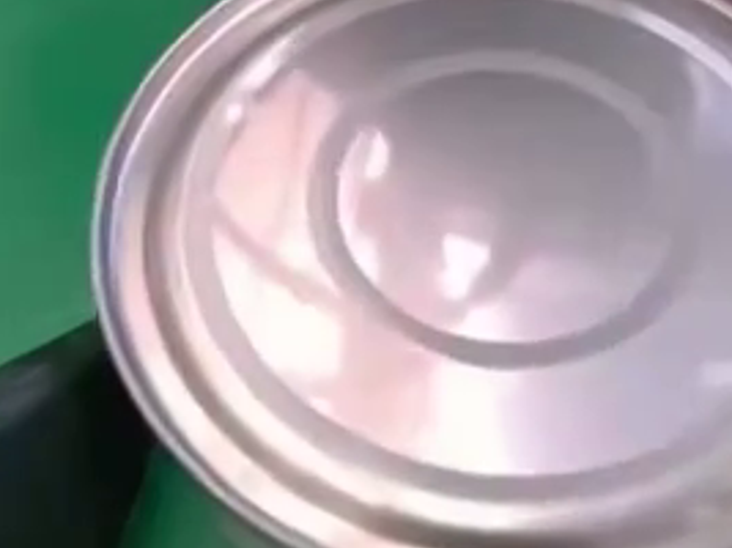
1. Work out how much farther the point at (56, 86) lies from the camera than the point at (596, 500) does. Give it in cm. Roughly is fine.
About 7cm.
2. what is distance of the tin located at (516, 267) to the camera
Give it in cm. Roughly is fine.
About 8cm.
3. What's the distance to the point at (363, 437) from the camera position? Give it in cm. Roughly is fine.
About 8cm.
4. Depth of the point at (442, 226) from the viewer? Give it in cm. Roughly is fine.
About 9cm.
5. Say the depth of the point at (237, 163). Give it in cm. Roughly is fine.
About 9cm.
